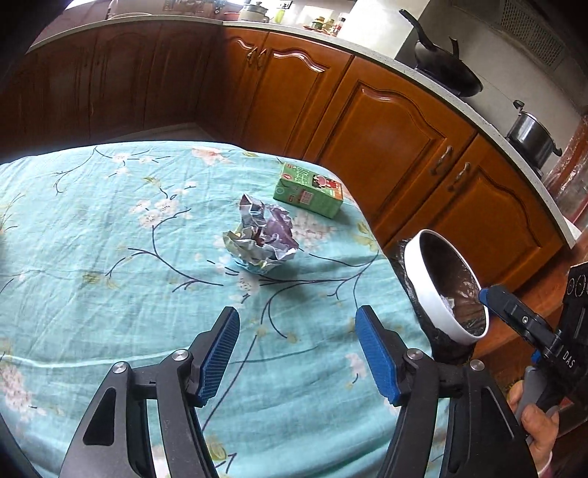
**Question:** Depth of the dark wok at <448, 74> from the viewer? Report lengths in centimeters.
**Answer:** 49.3cm or so.

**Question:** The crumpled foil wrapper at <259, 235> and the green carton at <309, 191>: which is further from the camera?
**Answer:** The green carton is further.

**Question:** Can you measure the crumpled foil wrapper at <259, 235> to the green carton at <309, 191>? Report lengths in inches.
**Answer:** Around 4.6in.

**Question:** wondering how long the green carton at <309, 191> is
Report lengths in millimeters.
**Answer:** 84mm or so.

